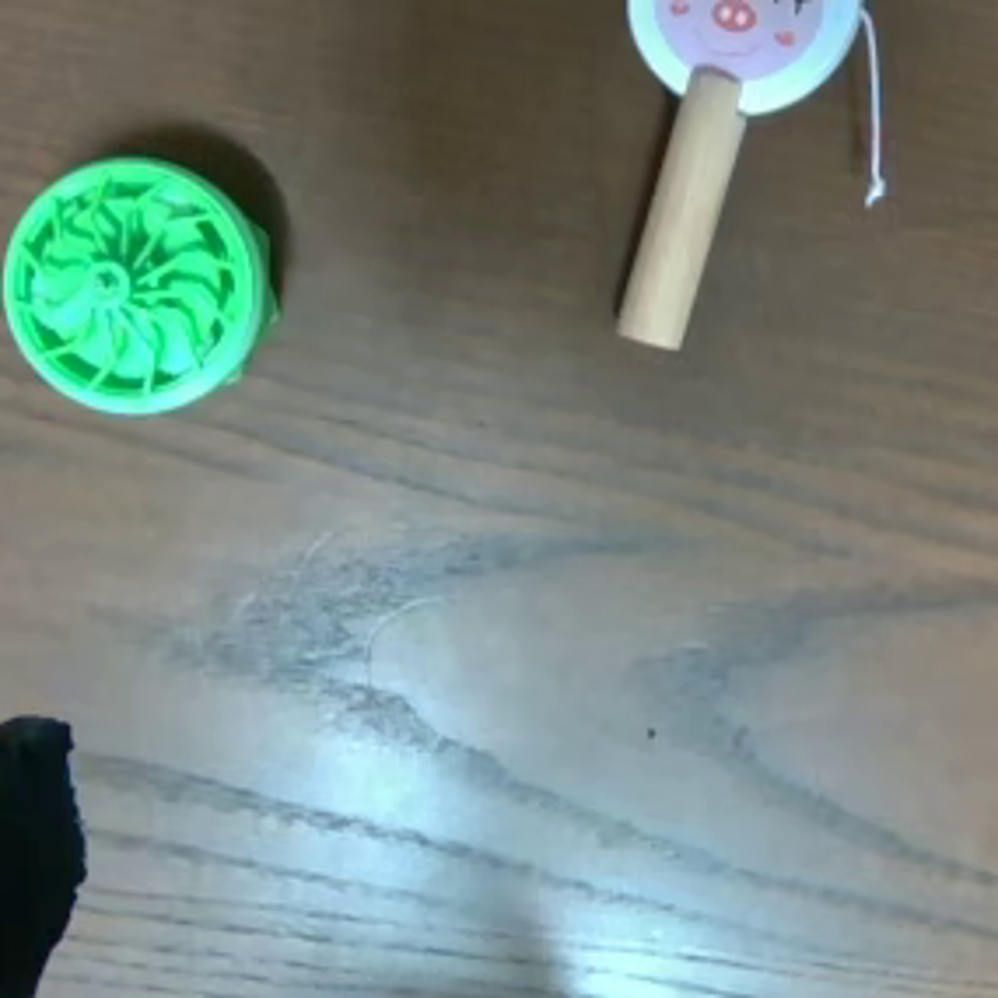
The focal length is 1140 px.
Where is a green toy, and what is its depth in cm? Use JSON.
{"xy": [141, 295], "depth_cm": 22.8}
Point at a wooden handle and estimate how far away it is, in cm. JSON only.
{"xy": [709, 120], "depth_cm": 23.9}
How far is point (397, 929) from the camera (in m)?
0.264
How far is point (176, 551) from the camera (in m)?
0.256
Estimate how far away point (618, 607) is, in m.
0.263
